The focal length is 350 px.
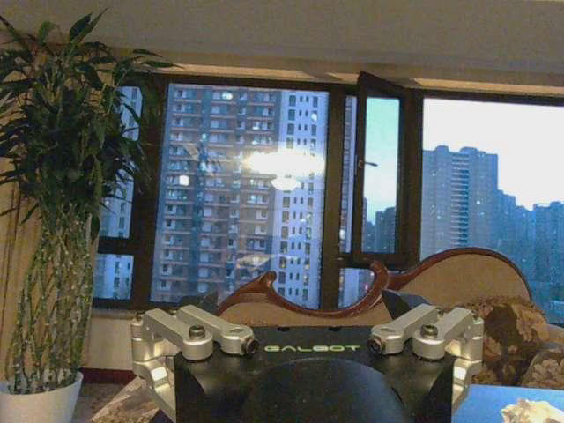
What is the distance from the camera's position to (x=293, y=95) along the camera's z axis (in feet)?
8.465

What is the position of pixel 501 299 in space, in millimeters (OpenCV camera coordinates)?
(934, 360, 1475)

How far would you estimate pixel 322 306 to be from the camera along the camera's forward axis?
244.2 centimetres

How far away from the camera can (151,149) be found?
8.203 feet

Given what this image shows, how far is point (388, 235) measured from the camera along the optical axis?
97.95 inches

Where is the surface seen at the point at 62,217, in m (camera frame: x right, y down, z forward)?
(-1.000, 0.009, 1.558)

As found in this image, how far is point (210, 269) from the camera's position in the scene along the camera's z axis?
248.0 centimetres

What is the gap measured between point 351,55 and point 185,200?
147.1 centimetres

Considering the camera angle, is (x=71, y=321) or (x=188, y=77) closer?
(x=71, y=321)

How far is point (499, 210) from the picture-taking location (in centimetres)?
254.0

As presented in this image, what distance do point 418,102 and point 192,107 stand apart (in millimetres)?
1665

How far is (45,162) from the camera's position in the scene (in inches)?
58.75

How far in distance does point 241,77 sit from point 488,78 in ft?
5.753

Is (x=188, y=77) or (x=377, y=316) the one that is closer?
(x=377, y=316)

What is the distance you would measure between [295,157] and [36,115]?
1.574 metres

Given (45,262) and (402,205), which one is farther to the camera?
(402,205)

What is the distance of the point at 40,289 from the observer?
154.9cm

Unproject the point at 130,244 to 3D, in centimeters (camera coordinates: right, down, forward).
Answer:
(-108.4, 20.9, 246.0)

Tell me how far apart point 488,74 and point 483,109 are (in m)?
0.288

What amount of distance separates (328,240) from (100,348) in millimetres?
1771

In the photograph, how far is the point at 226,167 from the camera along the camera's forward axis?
2529 mm
